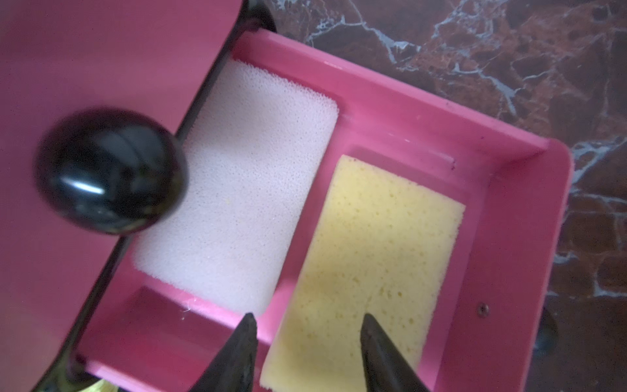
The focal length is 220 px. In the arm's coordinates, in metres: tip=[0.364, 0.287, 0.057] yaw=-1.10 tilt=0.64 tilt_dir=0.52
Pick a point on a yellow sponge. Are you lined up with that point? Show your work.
Yellow sponge: at (373, 254)
Spot straight below the gripper: (309, 311)
Gap right in the picture: about 0.035 m
Gap up in the picture: about 0.026 m
Picture right, in the arm's axes = (cos(yaw), sin(yaw)) = (cos(-1.10), sin(-1.10)) = (0.454, -0.891)
Picture up, in the arm's axes = (-sin(yaw), cos(yaw)) = (0.891, 0.454)
Move = gap right * picture right + gap up * picture up = 0.035 * (0.454, -0.891) + 0.026 * (0.891, 0.454) = (0.039, -0.019) m
Target = tip + move = (0.364, 0.287) + (0.039, -0.019) = (0.403, 0.268) m
Length of the move = sqrt(0.039^2 + (-0.019)^2) = 0.043 m
Lined up (within 0.02 m)? 0.043 >= 0.02, so no
